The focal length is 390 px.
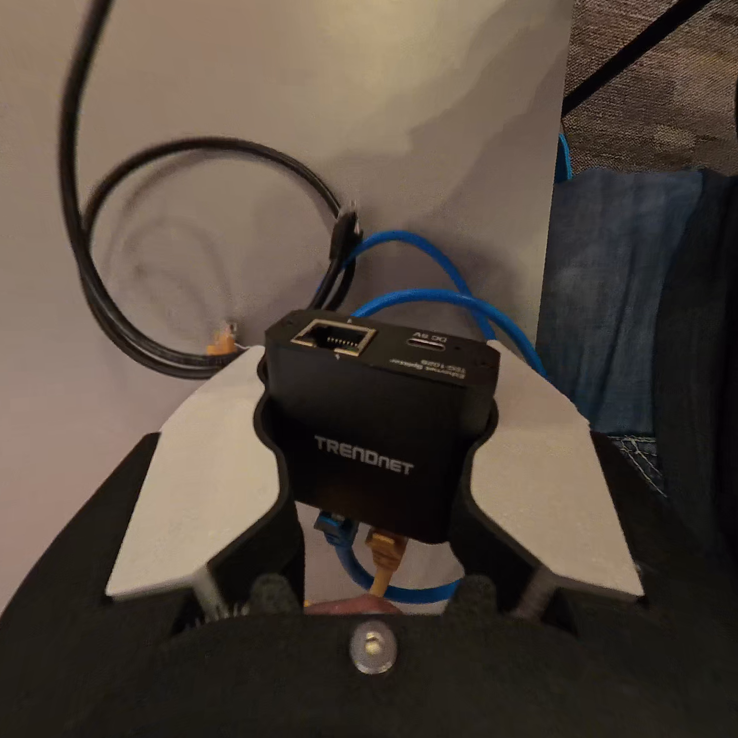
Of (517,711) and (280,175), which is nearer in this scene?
(517,711)

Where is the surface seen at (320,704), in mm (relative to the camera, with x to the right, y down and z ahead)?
(-5, 38, 44)

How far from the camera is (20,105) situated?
0.219m

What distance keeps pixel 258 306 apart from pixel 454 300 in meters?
0.119

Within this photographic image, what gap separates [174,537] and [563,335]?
1.020ft

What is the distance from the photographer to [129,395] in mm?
235

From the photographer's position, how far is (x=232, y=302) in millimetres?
239

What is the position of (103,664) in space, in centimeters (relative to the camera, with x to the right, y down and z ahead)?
(-3.5, 3.9, 5.1)

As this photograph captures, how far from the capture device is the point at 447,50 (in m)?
0.243

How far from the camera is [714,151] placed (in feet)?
3.359

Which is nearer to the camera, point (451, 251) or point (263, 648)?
point (263, 648)

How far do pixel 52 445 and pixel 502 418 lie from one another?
0.261 meters

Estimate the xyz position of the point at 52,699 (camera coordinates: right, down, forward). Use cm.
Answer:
(-3.9, 4.1, 4.8)

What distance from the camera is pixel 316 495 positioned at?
0.344 ft

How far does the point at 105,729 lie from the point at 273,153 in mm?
253

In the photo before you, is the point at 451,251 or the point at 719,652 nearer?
the point at 719,652

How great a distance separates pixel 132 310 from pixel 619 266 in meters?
0.343

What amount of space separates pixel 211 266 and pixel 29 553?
20.3 centimetres

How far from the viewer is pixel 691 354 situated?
0.875 ft

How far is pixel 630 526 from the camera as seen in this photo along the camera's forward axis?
0.066 m

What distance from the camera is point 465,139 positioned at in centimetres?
24.8
